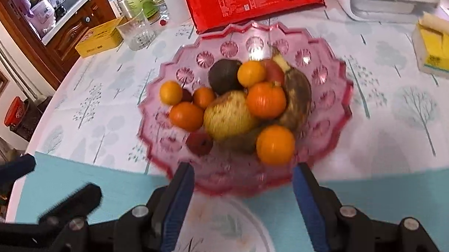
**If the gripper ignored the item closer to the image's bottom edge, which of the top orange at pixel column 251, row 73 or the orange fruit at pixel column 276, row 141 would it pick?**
the top orange

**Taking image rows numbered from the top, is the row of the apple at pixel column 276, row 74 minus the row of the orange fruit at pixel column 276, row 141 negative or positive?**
negative

